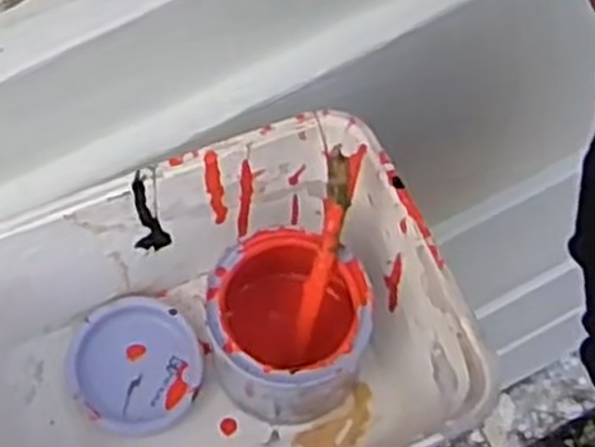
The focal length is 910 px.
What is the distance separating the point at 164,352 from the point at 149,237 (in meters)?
0.051

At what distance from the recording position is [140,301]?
36.0 centimetres

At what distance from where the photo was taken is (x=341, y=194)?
0.303m

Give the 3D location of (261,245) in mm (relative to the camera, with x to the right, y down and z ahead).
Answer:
(-13, 8, 320)

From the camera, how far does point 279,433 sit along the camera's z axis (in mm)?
348

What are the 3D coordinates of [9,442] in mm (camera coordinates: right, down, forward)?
(-109, 83, 338)

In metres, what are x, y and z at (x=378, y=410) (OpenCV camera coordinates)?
(0.030, 0.072, 0.356)

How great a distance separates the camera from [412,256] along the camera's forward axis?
0.315m

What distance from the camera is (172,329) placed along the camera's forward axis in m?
0.359

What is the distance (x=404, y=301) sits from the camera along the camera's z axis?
1.076 ft

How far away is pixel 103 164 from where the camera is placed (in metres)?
0.359

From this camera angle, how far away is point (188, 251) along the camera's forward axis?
355mm

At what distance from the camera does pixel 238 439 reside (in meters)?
0.347

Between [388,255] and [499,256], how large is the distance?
573 mm
